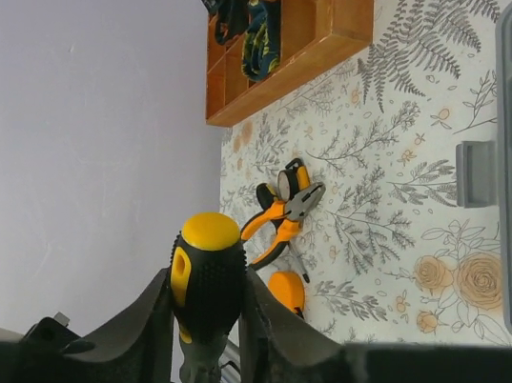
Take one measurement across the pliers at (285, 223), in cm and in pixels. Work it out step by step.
Actual size: about 4.9 cm
Endpoints: (269, 207), (297, 234)
Size in the image = sqrt((297 - 269)^2 + (234 - 207)^2) = 39 px
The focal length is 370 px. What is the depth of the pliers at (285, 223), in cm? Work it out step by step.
Distance from the camera = focal length * actual size / size in the image = 370 * 4.9 / 39 = 46.5 cm
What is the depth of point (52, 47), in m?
0.643
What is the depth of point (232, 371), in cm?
58.3
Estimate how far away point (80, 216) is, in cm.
67.9
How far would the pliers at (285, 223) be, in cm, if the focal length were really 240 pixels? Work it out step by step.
Distance from the camera = focal length * actual size / size in the image = 240 * 4.9 / 39 = 30.2 cm
